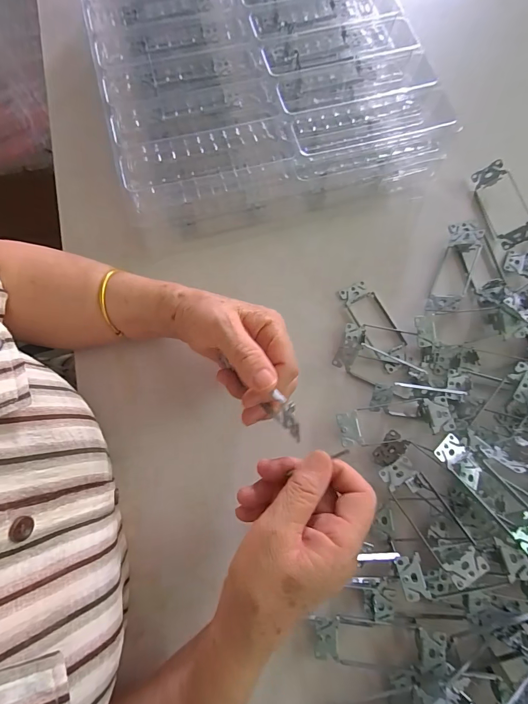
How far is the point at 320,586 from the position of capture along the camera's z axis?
0.215m

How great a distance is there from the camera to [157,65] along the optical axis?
1.320 feet

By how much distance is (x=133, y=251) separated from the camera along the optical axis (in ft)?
1.329

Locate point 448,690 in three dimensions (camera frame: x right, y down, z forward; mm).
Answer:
(144, 265, 278)

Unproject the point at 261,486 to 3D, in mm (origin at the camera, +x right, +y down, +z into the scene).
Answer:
(-2, 103, 271)

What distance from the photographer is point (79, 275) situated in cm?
33.3

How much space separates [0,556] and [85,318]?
0.701ft

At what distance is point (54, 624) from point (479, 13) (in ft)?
2.568

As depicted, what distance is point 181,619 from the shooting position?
0.313 m

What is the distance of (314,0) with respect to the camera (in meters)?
0.415

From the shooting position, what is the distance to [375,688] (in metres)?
0.291

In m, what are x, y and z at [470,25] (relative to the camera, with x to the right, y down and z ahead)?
(0.283, -0.447, 0.484)

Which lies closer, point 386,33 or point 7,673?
point 7,673

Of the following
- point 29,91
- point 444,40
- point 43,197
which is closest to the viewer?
point 444,40

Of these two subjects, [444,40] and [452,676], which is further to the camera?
[444,40]

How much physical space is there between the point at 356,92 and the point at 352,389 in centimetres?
32.6

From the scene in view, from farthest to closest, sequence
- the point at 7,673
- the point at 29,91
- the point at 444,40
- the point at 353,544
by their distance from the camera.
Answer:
the point at 29,91, the point at 444,40, the point at 353,544, the point at 7,673

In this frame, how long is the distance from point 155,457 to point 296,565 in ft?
0.628

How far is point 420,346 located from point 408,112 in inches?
9.93

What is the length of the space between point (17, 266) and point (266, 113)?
0.982 feet

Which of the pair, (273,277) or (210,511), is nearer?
(210,511)

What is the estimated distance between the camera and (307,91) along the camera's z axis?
15.35 inches

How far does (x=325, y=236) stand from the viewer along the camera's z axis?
41.2 cm
